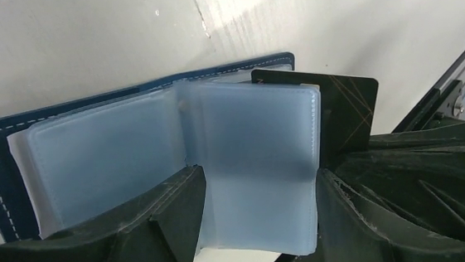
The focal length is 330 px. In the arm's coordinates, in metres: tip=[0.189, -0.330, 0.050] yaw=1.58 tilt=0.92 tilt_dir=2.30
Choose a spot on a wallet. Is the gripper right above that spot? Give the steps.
Wallet: pixel (79, 157)
Spot straight below the gripper: (251, 167)
Gap right in the picture ≈ -0.063 m
Gap up in the picture ≈ 0.015 m
Picture right, in the arm's axes = (cos(yaw), sin(yaw)) = (cos(1.58), sin(1.58)) = (-0.009, 1.000)
Picture up, in the arm's axes = (-sin(yaw), cos(yaw)) = (-1.000, -0.009)
Move = gap right × picture right + gap up × picture up = -0.063 × (-0.009, 1.000) + 0.015 × (-1.000, -0.009) = (-0.014, -0.063) m
Goal = tip + move = (0.189, -0.330) + (-0.014, -0.063) = (0.175, -0.393) m
Distance to move = √((-0.014)² + (-0.063)²) = 0.065 m
Lined up (within 0.02 m)? 0.065 ≥ 0.02, so no
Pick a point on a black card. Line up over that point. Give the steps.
Black card: pixel (346, 96)
Spot straight below the gripper: (251, 167)
Gap right in the picture ≈ 0.029 m
Gap up in the picture ≈ 0.034 m
Picture right, in the arm's axes = (cos(yaw), sin(yaw)) = (cos(1.58), sin(1.58)) = (-0.009, 1.000)
Picture up, in the arm's axes = (-sin(yaw), cos(yaw)) = (-1.000, -0.009)
Move = gap right × picture right + gap up × picture up = 0.029 × (-0.009, 1.000) + 0.034 × (-1.000, -0.009) = (-0.034, 0.029) m
Goal = tip + move = (0.189, -0.330) + (-0.034, 0.029) = (0.155, -0.301) m
Distance to move = √((-0.034)² + 0.029²) = 0.045 m
Lined up to begin with (within 0.02 m)? 0.045 ≥ 0.02, so no
